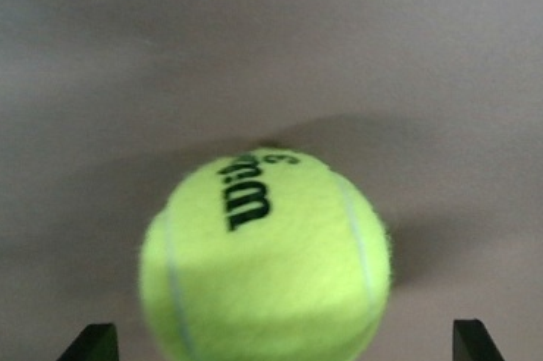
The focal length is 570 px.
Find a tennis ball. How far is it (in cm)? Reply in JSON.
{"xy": [266, 275], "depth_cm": 13.1}
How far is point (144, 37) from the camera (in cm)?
16.7
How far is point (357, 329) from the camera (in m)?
0.139
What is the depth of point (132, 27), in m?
0.166
